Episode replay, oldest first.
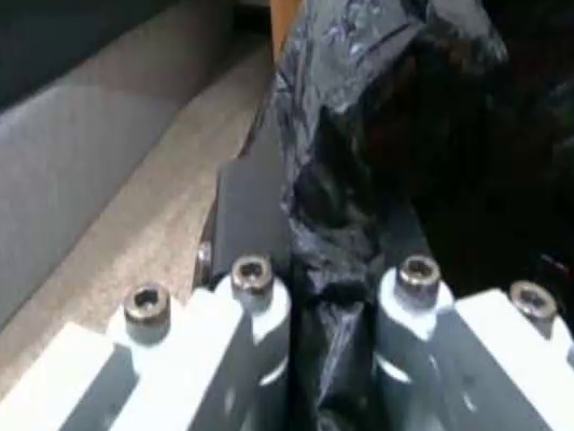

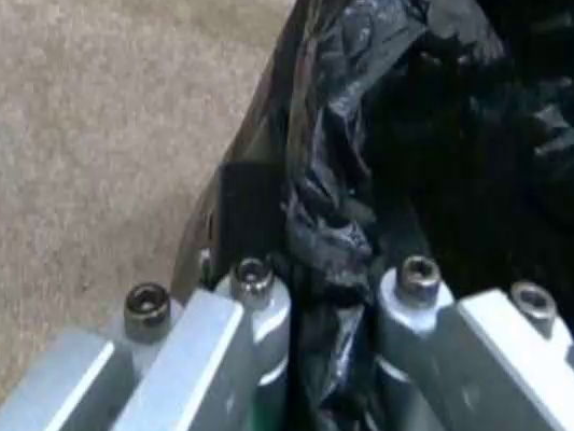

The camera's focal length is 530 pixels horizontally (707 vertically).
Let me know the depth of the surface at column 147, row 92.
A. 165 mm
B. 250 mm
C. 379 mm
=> C. 379 mm
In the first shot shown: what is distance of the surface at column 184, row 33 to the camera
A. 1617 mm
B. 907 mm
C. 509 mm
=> B. 907 mm
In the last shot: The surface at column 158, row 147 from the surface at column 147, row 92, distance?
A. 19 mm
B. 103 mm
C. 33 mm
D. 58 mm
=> C. 33 mm
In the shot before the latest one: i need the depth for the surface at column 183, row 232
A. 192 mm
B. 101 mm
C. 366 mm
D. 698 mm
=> D. 698 mm
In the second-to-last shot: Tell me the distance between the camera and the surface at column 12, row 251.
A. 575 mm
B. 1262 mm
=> A. 575 mm
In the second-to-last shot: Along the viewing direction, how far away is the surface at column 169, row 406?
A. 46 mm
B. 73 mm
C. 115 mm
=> B. 73 mm
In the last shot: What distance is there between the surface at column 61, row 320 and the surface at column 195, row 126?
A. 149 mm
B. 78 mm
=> A. 149 mm
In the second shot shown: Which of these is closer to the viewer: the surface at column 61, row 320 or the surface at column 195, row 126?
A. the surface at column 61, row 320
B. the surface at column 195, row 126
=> A. the surface at column 61, row 320
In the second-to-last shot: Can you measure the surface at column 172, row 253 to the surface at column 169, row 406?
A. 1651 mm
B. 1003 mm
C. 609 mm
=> C. 609 mm
